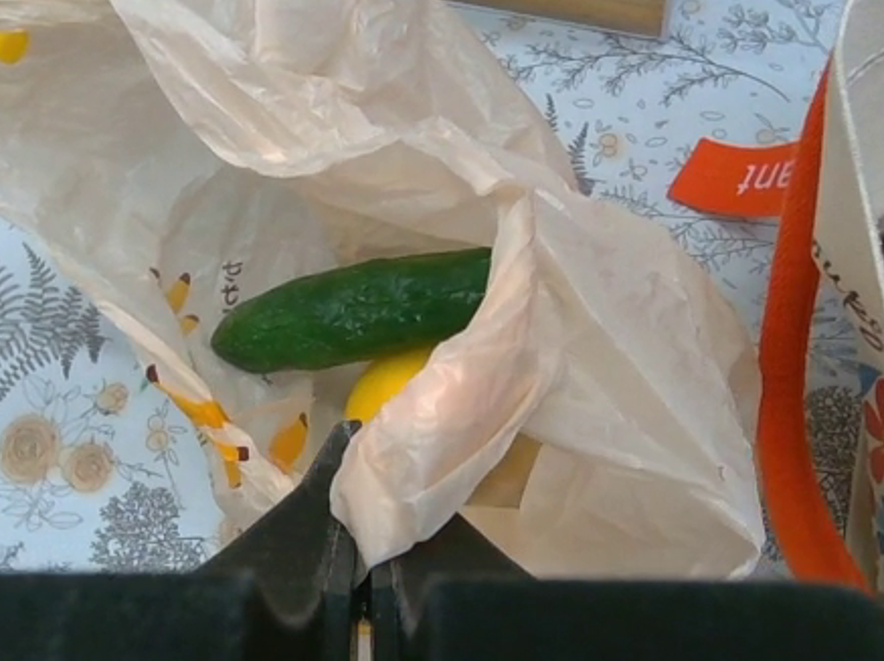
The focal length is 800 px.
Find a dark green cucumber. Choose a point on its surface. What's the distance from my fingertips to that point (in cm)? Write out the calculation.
Where the fingertips would meet: pixel (367, 440), depth: about 14.9 cm
Dark green cucumber: pixel (381, 308), depth: about 32.5 cm
Ahead = object depth - fingertip depth = 32.5 - 14.9 = 17.6 cm
Right of the fingertips: about 0.4 cm
Down from the fingertips: about -3.1 cm
Total distance = sqrt(ahead^2 + right^2 + down^2) = sqrt(17.6^2 + 0.4^2 + (-3.1)^2) = 17.9 cm
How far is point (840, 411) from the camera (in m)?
0.360
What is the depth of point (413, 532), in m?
0.091
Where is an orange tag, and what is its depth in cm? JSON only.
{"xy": [727, 178], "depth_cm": 39.4}
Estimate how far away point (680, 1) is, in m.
0.437
